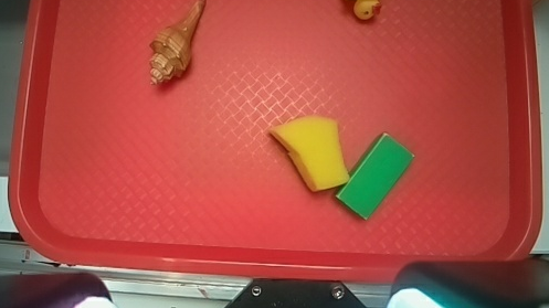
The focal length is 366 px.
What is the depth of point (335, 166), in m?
0.26
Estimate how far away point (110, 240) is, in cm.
29.1
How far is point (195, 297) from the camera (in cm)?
28.7
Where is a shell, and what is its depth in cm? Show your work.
Pixel: (178, 43)
Endpoints: (157, 35), (190, 43)
Apparent size = √((190 - 157)² + (43 - 35)²) = 34 px
Actual size ≈ 2.6 cm
Depth = focal length × actual size / apparent size = 366 × 2.6 / 34 = 28.0 cm
